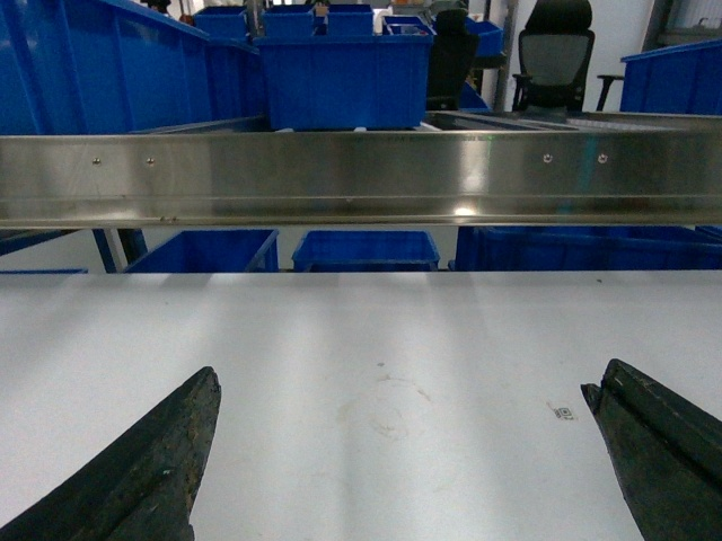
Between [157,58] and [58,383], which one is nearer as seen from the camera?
[58,383]

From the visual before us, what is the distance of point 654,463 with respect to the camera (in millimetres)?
85

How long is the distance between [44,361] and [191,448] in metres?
0.449

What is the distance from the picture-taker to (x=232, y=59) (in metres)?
0.905

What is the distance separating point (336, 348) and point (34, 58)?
0.412m

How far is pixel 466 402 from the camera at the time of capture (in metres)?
0.381

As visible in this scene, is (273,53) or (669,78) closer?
(273,53)

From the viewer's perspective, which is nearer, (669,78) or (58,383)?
(58,383)

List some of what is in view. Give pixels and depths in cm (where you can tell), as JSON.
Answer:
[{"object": "faint ring stain", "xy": [389, 406]}, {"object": "black office chair", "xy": [556, 50]}, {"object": "blue bin", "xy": [345, 73]}, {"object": "tiny square printed marker", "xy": [561, 410], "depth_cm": 37.4}]

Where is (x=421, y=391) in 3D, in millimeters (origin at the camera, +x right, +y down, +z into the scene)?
(41, 95, 393)

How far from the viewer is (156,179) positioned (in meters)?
0.476

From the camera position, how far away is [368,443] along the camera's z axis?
1.129ft

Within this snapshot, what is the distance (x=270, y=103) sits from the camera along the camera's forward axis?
92.1 centimetres

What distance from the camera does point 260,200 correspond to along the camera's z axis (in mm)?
491

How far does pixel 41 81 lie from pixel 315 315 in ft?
1.186

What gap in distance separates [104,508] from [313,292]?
1.557 ft

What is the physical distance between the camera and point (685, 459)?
3.04 inches

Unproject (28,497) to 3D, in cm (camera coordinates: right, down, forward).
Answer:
(-23.5, 14.8, 30.9)
